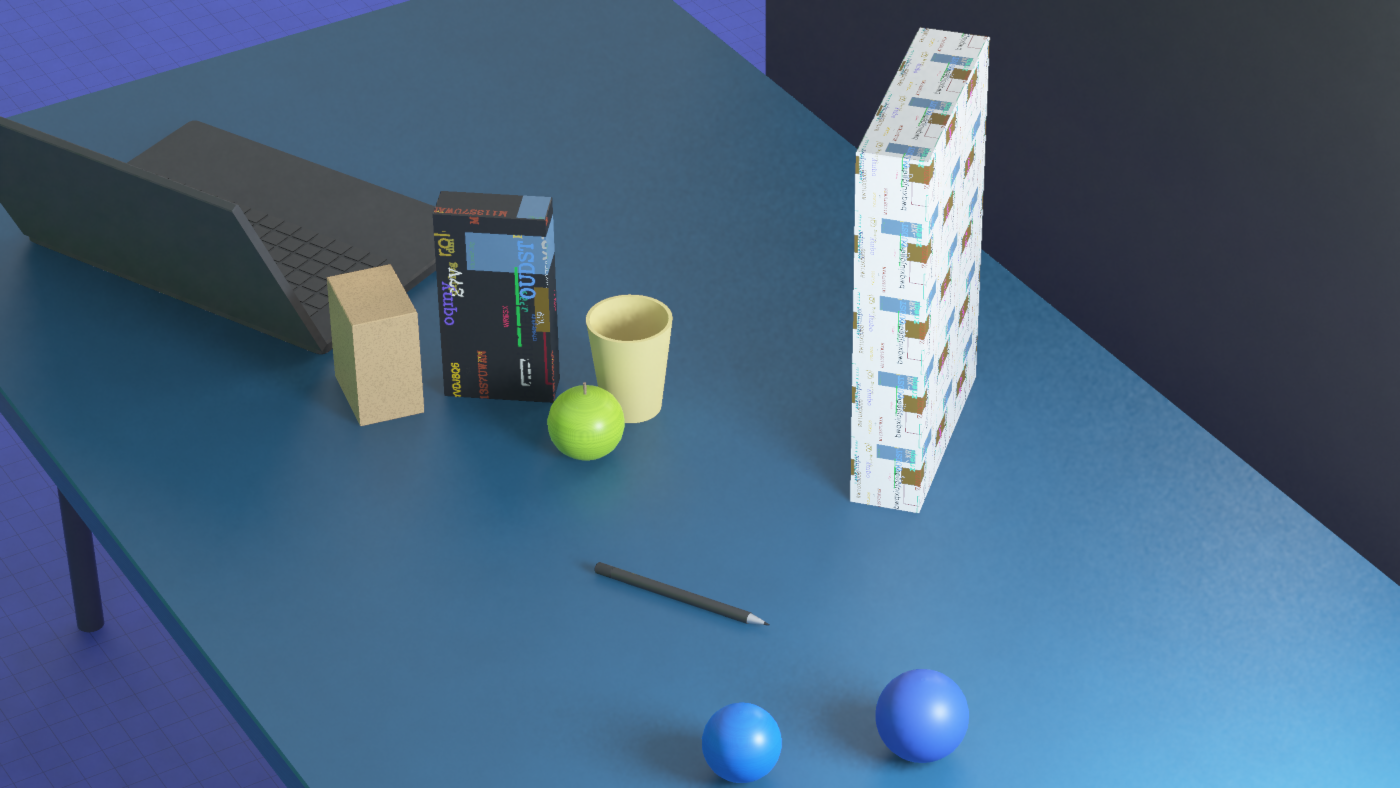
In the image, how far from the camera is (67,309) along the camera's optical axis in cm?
303.4

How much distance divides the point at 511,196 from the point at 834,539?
381 millimetres

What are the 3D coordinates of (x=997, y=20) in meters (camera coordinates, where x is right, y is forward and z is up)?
(0.280, 3.338, 0.351)

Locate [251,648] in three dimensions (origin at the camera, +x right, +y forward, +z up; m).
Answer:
(-0.336, 2.658, -0.190)

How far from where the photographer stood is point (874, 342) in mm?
2704

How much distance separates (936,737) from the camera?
8.216ft

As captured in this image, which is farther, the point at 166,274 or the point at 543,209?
the point at 166,274

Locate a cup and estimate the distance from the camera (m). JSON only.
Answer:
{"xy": [631, 352], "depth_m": 2.837}

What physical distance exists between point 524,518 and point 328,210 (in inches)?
18.77

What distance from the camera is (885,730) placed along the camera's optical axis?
2516 millimetres

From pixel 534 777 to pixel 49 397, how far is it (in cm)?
63.4

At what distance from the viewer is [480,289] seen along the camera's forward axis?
2.86 m

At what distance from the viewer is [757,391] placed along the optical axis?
2.92 meters

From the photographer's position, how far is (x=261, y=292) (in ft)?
9.58

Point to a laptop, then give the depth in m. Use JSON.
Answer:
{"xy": [213, 231], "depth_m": 2.857}

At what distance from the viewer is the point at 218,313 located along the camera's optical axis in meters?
3.02

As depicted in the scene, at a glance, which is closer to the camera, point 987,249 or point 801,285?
point 801,285

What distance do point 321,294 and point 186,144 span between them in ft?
0.95

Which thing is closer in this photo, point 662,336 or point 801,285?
point 662,336
